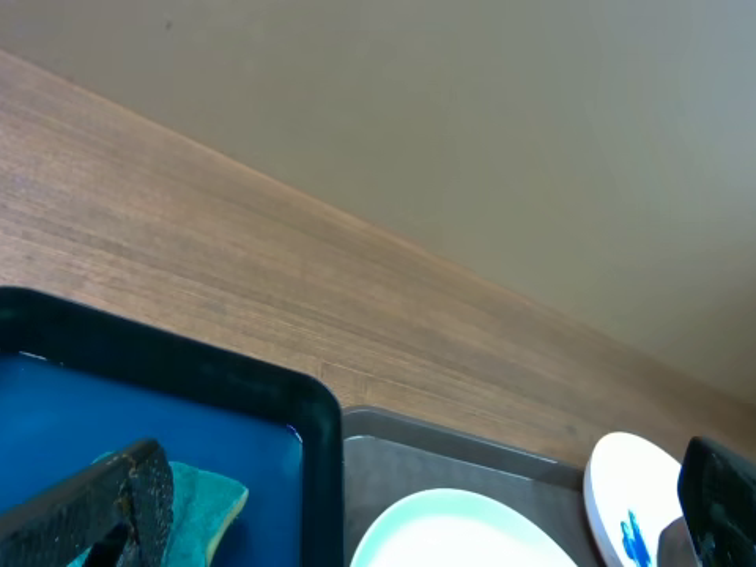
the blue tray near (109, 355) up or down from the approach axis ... down
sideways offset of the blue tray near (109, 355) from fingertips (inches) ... 6 left
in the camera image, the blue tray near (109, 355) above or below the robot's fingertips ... above
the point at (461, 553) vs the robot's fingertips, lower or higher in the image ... lower
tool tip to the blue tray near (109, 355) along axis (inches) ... 6
